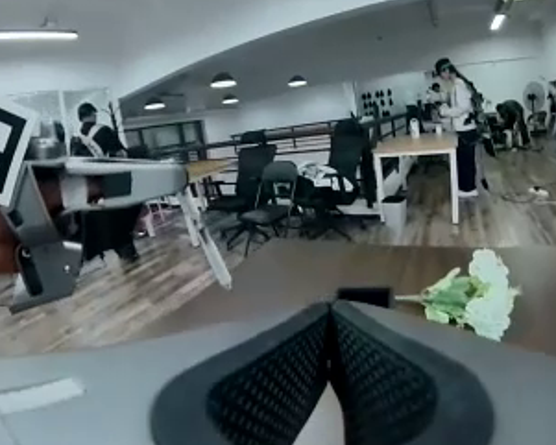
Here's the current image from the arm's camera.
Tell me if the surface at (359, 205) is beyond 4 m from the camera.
No

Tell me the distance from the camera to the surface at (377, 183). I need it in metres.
2.5 m

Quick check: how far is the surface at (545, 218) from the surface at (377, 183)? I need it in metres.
1.6 m

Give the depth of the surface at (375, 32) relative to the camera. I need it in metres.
4.3 m

